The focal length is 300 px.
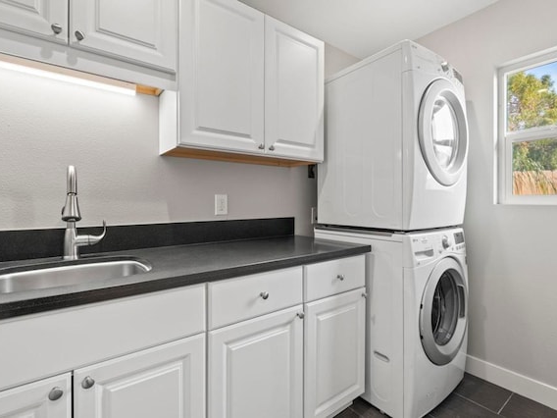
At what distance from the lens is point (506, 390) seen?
1924 mm

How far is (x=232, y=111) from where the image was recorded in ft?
5.06

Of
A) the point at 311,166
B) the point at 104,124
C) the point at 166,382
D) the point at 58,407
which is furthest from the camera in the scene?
the point at 311,166

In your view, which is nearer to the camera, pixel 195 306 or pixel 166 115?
pixel 195 306

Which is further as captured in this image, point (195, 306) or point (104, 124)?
point (104, 124)

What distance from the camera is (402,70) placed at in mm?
1568

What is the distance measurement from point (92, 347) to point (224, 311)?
44 centimetres

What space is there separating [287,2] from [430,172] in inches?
55.0

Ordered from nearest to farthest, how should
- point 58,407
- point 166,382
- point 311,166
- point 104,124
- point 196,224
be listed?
point 58,407 < point 166,382 < point 104,124 < point 196,224 < point 311,166

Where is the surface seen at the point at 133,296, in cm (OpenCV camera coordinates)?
(-47, 29, 97)

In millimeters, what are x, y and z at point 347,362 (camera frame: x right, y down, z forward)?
(375, 835, 1636)

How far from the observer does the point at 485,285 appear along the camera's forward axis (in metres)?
2.05

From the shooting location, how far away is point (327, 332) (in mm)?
1530

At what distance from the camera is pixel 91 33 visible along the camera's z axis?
3.85 feet

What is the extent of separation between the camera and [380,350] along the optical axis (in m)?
1.70

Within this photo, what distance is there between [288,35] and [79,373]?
1.85 m

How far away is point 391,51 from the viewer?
1.62 meters

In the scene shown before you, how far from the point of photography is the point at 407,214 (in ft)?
5.14

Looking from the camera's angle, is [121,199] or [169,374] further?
[121,199]

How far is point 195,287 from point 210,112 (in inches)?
33.4

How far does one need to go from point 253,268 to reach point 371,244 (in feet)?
2.68

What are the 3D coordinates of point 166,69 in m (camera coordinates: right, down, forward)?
(-0.51, -0.63, 1.36)

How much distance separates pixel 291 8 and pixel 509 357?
2681mm
